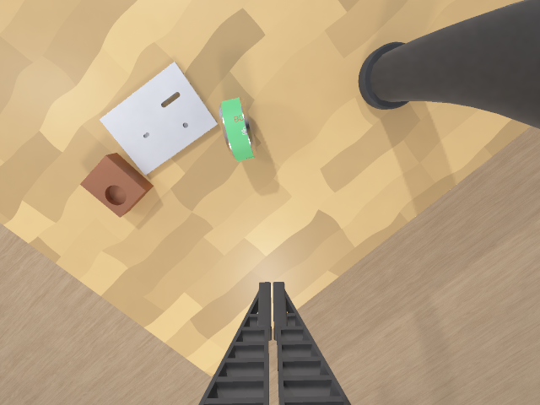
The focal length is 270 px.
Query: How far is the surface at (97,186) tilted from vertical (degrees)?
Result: 90
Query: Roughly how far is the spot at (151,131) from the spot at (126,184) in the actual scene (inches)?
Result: 3.5
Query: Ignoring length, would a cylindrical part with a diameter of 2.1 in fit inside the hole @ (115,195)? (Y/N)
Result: N
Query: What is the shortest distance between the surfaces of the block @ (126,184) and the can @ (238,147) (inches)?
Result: 5.9
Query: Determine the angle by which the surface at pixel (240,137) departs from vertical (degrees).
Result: 78
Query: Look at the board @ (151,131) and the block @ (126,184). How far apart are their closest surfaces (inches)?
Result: 0.3
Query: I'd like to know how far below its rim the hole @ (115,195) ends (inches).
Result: 0.5
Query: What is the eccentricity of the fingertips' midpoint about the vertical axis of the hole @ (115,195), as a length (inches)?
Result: 9.2
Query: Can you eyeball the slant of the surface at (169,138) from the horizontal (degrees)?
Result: 0
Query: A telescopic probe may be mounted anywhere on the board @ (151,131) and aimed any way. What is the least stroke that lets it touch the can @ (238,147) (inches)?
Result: 0.6
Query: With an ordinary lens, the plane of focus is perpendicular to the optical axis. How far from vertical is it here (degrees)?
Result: 73
